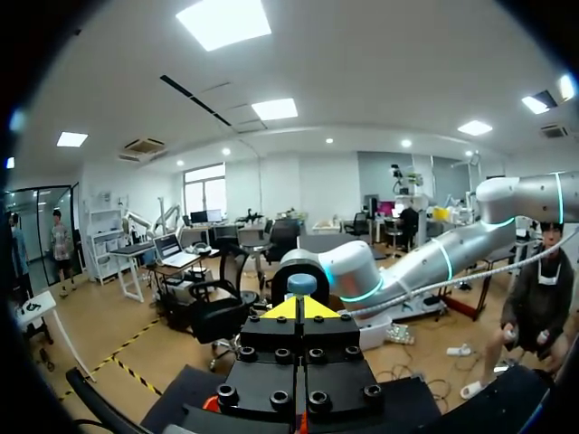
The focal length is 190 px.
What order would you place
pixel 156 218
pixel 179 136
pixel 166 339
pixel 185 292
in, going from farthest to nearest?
1. pixel 156 218
2. pixel 179 136
3. pixel 185 292
4. pixel 166 339

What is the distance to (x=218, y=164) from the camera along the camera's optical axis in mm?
5000

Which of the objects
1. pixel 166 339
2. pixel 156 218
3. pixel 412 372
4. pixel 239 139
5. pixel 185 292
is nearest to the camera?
pixel 412 372

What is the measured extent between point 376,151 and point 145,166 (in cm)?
608.1

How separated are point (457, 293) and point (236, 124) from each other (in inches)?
168.37

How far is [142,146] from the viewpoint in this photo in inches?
98.09

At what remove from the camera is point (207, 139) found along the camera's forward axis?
10.706 feet

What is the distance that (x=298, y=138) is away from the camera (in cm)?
369.2

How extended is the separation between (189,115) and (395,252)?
184.51 inches

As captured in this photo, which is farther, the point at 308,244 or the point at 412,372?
the point at 308,244

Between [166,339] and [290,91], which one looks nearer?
[166,339]

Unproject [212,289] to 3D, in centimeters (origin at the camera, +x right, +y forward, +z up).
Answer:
(-130.8, 257.9, -95.7)

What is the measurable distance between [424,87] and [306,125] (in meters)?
2.15

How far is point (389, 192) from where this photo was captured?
4.80 metres

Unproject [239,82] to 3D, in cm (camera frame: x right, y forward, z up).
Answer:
(-66.9, 163.1, 161.2)

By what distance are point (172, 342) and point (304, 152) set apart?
4875 mm

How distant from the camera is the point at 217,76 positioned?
1412mm

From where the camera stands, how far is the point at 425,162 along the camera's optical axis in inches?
180.92

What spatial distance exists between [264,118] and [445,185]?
5.37 meters

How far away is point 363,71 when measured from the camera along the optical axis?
1503mm

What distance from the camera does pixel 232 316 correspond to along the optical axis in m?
1.01

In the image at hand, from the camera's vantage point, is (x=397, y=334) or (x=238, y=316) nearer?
(x=238, y=316)

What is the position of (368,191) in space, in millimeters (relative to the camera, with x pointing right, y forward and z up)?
(1861, 4850, 940)
